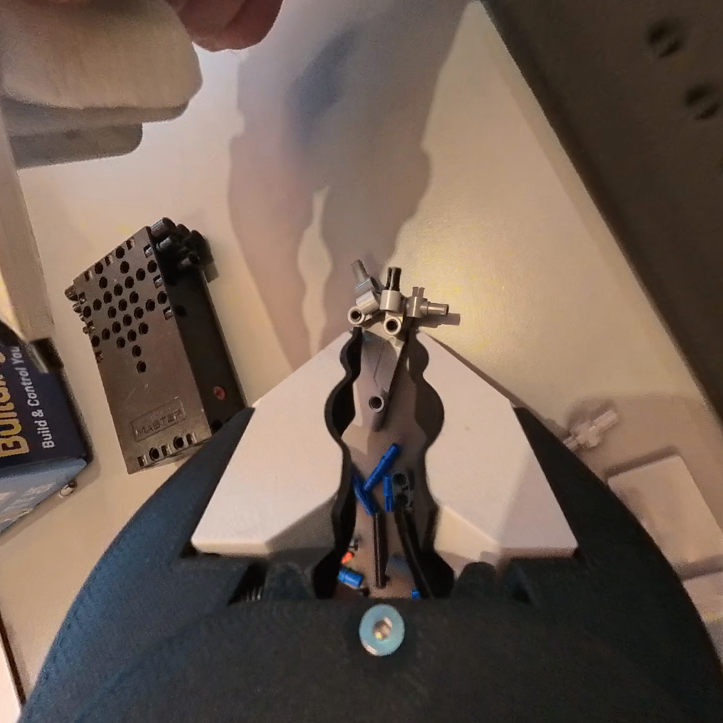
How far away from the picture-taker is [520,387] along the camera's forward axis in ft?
0.447

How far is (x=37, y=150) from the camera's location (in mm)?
99

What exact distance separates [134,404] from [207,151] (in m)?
0.132

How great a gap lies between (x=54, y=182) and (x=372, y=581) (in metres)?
0.298

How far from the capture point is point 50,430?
8.54 inches

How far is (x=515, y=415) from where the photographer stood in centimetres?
8.9

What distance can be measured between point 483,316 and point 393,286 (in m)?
0.037

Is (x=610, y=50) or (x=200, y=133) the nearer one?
(x=610, y=50)

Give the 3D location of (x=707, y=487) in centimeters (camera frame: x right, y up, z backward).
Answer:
(11.5, -4.1, -11.2)

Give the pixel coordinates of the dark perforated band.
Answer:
(706, 125)

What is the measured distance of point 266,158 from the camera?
184mm

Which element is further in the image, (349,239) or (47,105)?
(349,239)

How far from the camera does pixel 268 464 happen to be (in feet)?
0.261

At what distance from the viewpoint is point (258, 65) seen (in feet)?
0.612

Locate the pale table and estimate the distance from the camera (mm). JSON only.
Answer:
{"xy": [493, 244], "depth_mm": 142}

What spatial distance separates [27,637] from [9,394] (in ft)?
0.570

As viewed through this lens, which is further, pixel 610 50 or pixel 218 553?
pixel 610 50

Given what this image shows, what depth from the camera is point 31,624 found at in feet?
0.827

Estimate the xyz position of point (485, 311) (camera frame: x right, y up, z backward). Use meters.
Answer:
(0.050, 0.020, -0.142)
